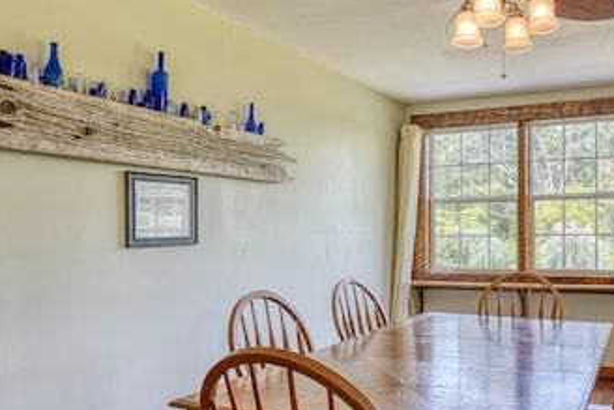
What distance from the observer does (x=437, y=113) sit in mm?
5147

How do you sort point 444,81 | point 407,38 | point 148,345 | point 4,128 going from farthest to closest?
point 444,81, point 407,38, point 148,345, point 4,128

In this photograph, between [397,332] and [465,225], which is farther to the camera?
[465,225]

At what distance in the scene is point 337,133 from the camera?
4392mm

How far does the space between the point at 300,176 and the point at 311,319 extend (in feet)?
3.11

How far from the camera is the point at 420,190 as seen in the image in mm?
5152

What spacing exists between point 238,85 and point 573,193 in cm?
279

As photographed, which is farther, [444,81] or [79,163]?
[444,81]

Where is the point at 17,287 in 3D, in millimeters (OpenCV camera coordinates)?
(-1042, 311, 2440)

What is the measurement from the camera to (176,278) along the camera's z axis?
10.1 feet

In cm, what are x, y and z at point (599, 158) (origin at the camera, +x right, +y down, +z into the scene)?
(234, -38, 449)

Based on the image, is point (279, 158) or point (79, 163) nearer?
point (79, 163)

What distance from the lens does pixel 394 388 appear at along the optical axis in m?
1.68

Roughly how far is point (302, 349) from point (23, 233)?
1125mm

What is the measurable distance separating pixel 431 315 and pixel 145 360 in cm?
141

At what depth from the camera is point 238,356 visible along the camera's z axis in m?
1.22

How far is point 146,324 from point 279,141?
4.40 feet

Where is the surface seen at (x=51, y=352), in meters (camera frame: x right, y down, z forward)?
(-0.97, 0.58, 2.53)

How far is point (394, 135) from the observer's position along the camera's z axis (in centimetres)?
518

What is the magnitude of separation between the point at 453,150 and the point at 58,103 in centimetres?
347

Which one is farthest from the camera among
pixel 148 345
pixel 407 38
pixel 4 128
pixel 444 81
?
pixel 444 81

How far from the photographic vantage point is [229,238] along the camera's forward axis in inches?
134

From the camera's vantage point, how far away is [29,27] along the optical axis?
8.30 feet
